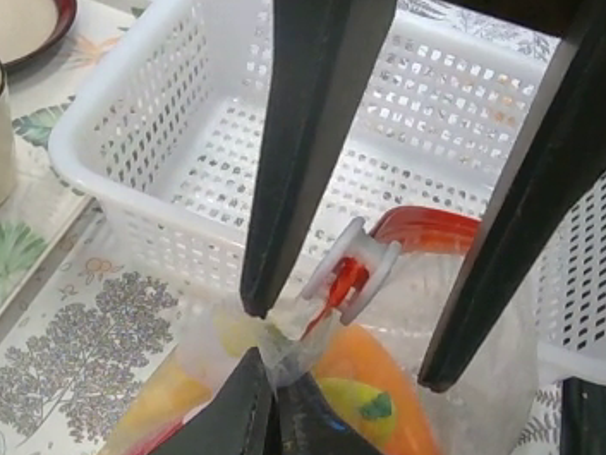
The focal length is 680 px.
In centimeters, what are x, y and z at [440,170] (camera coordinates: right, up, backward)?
(11.3, 4.6, -56.6)

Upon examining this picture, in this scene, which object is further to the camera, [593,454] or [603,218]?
[603,218]

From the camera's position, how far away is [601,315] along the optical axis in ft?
1.31

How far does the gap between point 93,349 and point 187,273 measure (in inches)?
2.90

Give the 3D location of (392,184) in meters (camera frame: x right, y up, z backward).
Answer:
(0.071, 0.033, -0.548)

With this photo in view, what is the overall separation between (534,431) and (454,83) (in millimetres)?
265

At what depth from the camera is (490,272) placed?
0.337 ft

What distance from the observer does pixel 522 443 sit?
1.369 feet

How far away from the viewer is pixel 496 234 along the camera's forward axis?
3.94 inches

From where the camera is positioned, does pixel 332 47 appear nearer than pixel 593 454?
Yes

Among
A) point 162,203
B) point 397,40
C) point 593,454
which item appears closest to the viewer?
point 162,203

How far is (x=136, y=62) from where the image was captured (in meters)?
0.43

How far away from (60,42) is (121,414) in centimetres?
34.3

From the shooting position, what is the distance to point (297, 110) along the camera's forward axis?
0.10m

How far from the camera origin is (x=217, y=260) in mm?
385

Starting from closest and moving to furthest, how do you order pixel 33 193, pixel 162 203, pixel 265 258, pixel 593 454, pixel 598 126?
1. pixel 598 126
2. pixel 265 258
3. pixel 162 203
4. pixel 593 454
5. pixel 33 193

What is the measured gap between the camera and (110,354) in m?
0.40

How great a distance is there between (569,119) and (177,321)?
14.26 inches

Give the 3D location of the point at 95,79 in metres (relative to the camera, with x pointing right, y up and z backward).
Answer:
(-0.123, 0.087, -0.402)

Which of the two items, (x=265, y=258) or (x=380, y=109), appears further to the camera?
(x=380, y=109)

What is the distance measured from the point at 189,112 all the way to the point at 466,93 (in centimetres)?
21.3

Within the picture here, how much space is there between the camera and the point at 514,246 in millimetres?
98

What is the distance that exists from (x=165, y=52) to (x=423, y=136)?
217mm
